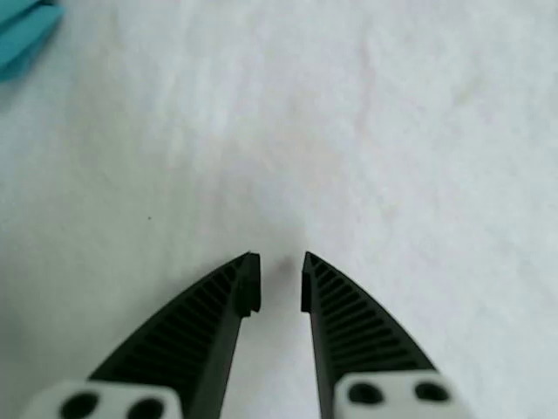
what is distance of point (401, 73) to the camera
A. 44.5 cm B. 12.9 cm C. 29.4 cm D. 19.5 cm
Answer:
B
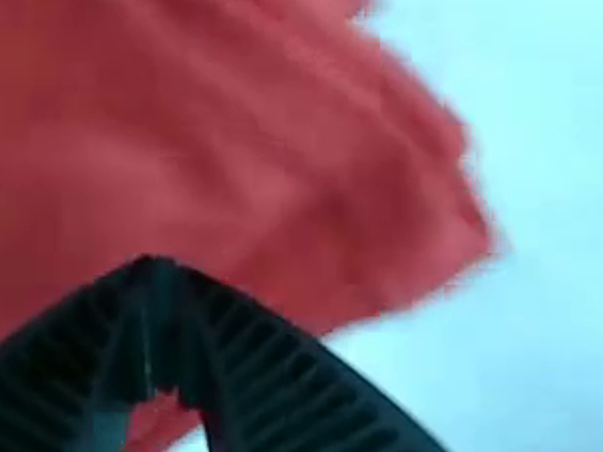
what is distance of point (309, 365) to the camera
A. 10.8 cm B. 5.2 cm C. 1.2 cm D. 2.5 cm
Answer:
A
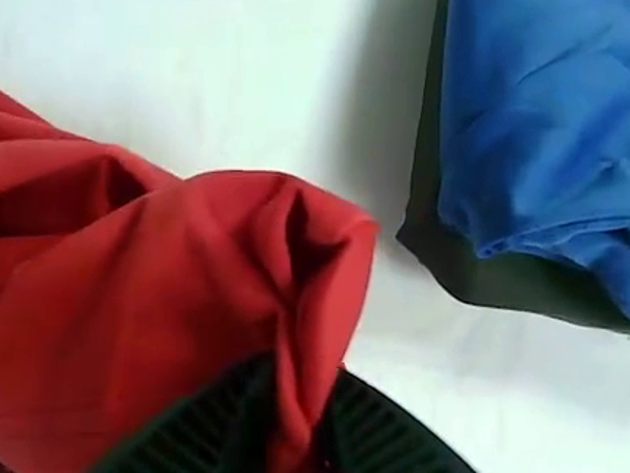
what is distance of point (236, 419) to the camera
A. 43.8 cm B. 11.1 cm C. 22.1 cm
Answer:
B
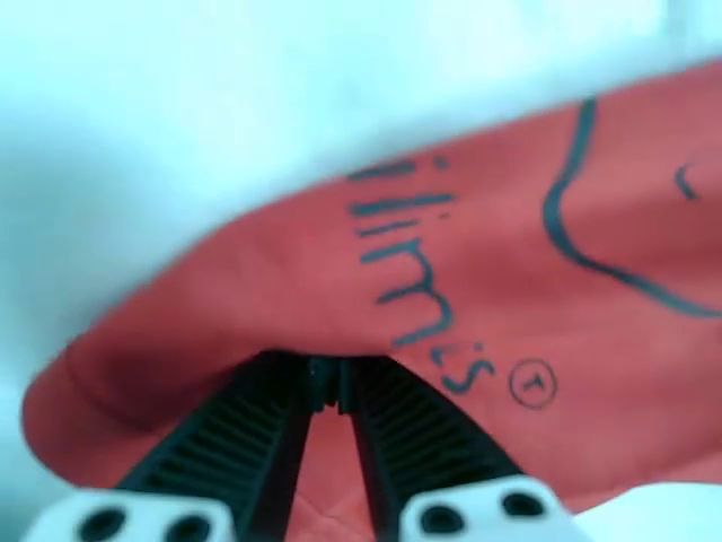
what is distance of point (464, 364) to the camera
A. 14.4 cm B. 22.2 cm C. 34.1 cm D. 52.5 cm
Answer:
A
